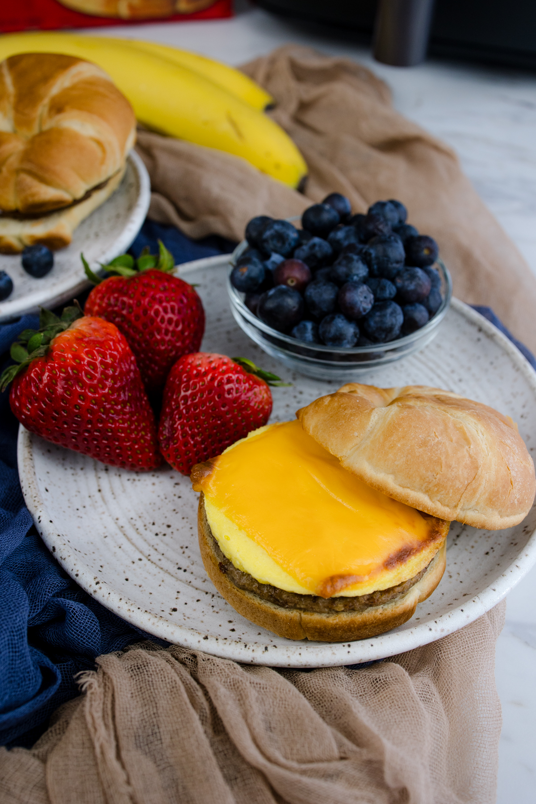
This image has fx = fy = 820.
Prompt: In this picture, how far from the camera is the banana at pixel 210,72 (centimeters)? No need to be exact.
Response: 60 centimeters from the camera.

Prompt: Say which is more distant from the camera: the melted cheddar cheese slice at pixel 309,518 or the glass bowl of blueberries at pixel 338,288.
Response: the glass bowl of blueberries

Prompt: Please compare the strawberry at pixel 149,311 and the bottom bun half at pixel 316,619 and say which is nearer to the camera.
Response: the bottom bun half

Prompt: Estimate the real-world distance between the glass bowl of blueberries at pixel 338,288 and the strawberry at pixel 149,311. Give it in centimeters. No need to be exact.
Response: 8 centimeters

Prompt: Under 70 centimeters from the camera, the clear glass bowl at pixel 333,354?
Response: yep

